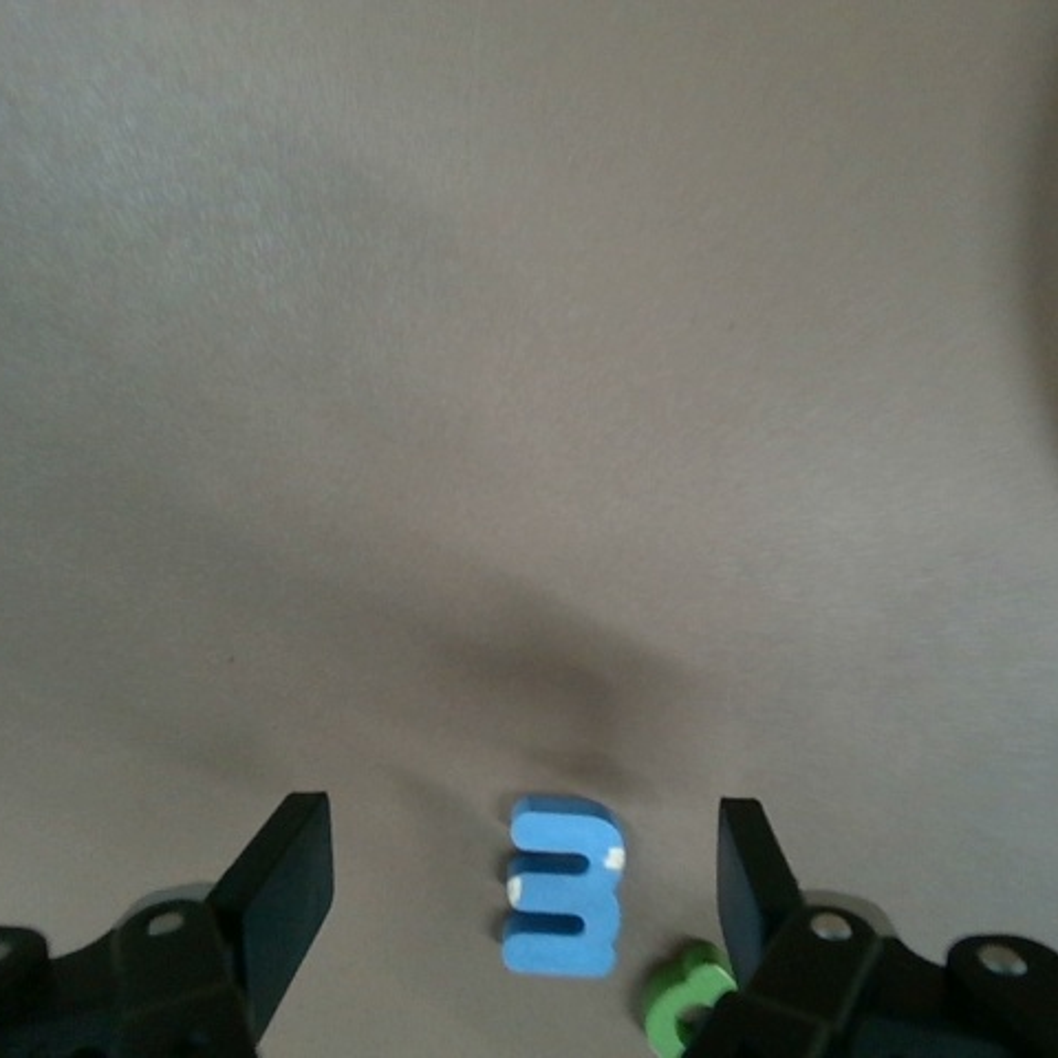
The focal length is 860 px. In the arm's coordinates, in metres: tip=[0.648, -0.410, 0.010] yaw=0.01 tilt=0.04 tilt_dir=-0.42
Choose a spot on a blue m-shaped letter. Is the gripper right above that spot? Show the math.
Blue m-shaped letter: at (569, 887)
Where the gripper would land: (523, 838)
Error right in the picture ≈ 0.010 m
Error up in the picture ≈ -0.012 m
Picture right, in the arm's axes = (cos(yaw), sin(yaw)) = (cos(0.01), sin(0.01)) = (1.000, 0.010)
Picture up, in the arm's axes = (-sin(yaw), cos(yaw)) = (-0.010, 1.000)
Move = error right × picture right + error up × picture up = 0.010 × (1.000, 0.010) + (-0.012) × (-0.010, 1.000) = (0.010, -0.012) m
Target = tip + move = (0.648, -0.410) + (0.010, -0.012) = (0.658, -0.422) m
Distance to move = √(0.010² + (-0.012)²) = 0.016 m
Lined up (within 0.02 m)? 0.016 < 0.02, so yes
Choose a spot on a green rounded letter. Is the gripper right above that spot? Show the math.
Green rounded letter: at (686, 997)
Where the gripper would land: (523, 838)
Error right in the picture ≈ 0.034 m
Error up in the picture ≈ -0.038 m
Picture right, in the arm's axes = (cos(yaw), sin(yaw)) = (cos(0.01), sin(0.01)) = (1.000, 0.010)
Picture up, in the arm's axes = (-sin(yaw), cos(yaw)) = (-0.010, 1.000)
Move = error right × picture right + error up × picture up = 0.034 × (1.000, 0.010) + (-0.038) × (-0.010, 1.000) = (0.034, -0.038) m
Target = tip + move = (0.648, -0.410) + (0.034, -0.038) = (0.682, -0.448) m
Distance to move = √(0.034² + (-0.038)²) = 0.051 m
Lined up (within 0.02 m)? 0.051 ≥ 0.02, so no
